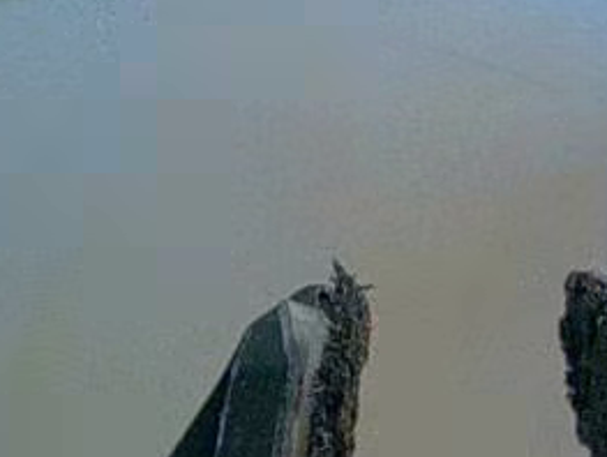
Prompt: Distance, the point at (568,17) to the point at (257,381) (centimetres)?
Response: About 42.7 centimetres

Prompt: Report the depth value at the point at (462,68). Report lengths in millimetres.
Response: About 471 millimetres

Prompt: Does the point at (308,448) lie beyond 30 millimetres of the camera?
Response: Yes

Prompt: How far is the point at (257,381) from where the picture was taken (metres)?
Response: About 0.086 metres

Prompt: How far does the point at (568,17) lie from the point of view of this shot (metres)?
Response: About 0.470 metres

